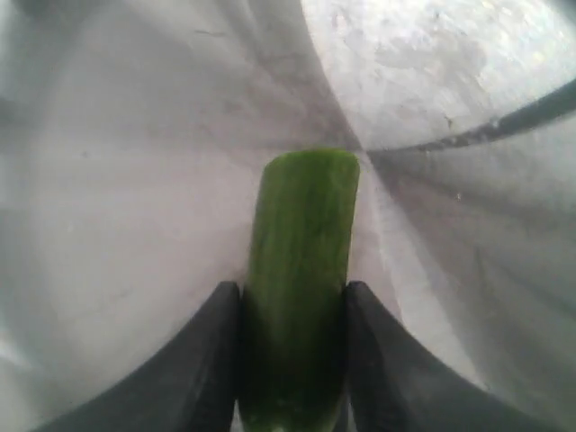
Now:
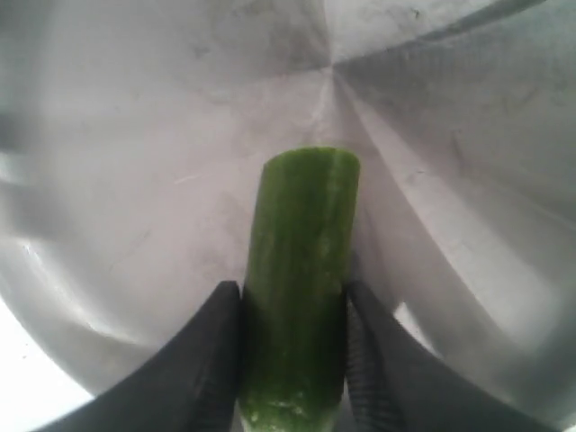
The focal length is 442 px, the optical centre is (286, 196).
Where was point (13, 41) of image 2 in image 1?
[30, 52]
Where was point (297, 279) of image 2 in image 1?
moved
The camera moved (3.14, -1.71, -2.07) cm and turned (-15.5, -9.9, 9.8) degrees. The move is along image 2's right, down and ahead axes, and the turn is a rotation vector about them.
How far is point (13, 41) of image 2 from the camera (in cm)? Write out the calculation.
Same point in image 1: (30, 52)
Lens distortion: small
Corrected for the turn = (30, 52) rotated by (15.5, 9.9, -9.8) degrees = (70, -32)
Shift in y = -32 - 41 = -73 px
Pixels from centre = -32 - 196 = -228 px
Depth = (focal length * move down - pixels from centre * move ahead) / shift = (442 * (-1.71) - (-228) * (-2.07)) / (-73) = (-755.82 - 471.96) / (-73) = -1227.78 / (-73) = 16.8 cm
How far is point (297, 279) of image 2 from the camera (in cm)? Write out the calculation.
Same point in image 1: it moved, so can't triangulate
Depth by eye ≈ 10.7 cm
